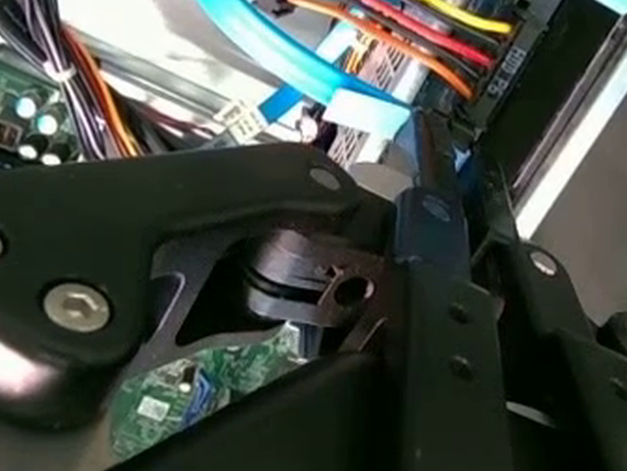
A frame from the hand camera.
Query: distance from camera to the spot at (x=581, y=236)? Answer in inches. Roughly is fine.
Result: Maybe 10 in.
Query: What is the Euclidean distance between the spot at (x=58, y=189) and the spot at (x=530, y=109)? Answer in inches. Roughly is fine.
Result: Around 4 in.
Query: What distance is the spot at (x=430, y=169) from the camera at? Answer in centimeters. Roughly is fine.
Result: I'd say 13 cm.
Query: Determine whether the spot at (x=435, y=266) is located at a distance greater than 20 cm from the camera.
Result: No
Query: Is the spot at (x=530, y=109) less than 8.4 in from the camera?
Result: Yes
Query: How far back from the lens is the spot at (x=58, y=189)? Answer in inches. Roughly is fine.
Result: 3 in from the camera.
